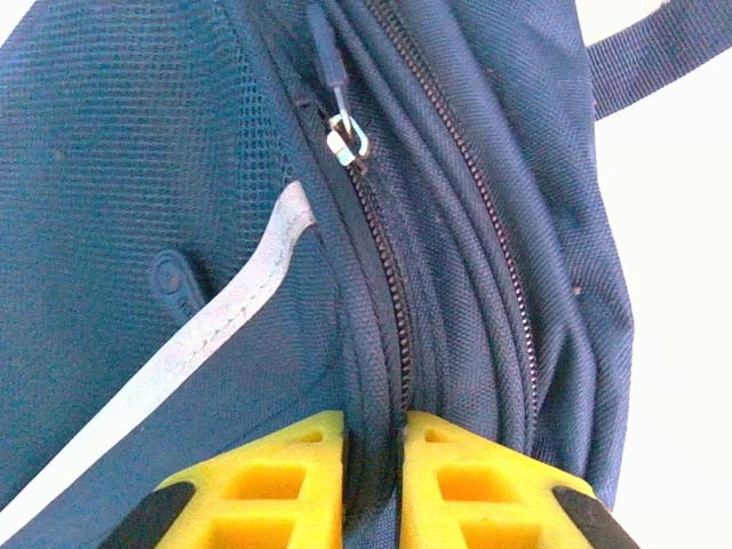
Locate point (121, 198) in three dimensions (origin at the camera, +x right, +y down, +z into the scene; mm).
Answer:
(-63, -19, 114)

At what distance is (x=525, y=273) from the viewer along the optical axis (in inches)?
4.10

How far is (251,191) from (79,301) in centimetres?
6.7

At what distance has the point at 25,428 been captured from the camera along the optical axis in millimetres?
135

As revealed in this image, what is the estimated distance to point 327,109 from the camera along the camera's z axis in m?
0.091

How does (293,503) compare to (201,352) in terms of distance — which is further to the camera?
(201,352)

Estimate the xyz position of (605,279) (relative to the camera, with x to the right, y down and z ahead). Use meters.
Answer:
(0.058, 0.001, 0.108)

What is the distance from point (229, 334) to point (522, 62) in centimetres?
9.3

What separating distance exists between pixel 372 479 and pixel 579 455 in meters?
0.058

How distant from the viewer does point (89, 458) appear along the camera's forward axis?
126 mm

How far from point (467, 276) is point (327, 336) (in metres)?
0.032

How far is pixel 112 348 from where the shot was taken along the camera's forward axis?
0.407ft

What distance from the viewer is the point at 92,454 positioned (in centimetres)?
12.5

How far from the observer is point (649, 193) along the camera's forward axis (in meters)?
0.148

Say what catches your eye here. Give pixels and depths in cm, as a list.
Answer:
- large soft navy-blue fabric backpack [138,172]: 11.1 cm

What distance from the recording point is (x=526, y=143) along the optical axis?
104mm

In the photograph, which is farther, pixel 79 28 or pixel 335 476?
pixel 79 28
